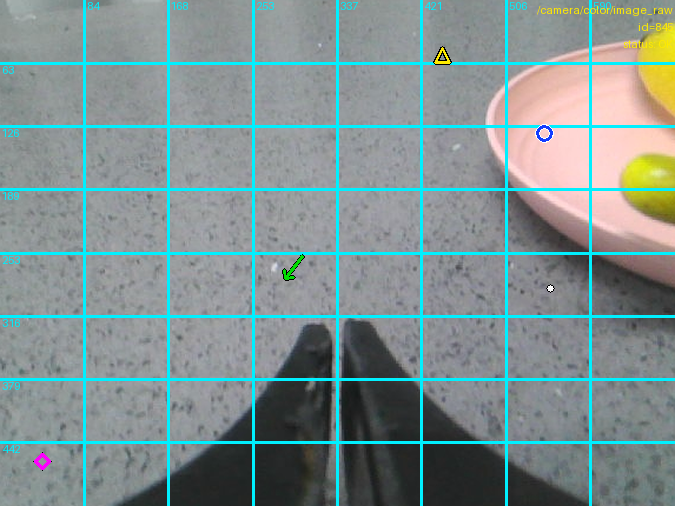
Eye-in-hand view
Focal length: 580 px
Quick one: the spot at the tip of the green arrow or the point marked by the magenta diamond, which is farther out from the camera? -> the spot at the tip of the green arrow
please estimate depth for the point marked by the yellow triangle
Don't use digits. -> forty-one centimetres
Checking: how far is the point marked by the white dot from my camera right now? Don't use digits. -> twenty centimetres
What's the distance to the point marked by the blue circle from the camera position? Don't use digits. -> twenty-seven centimetres
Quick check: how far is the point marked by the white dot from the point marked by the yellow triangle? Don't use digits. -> twenty-six centimetres
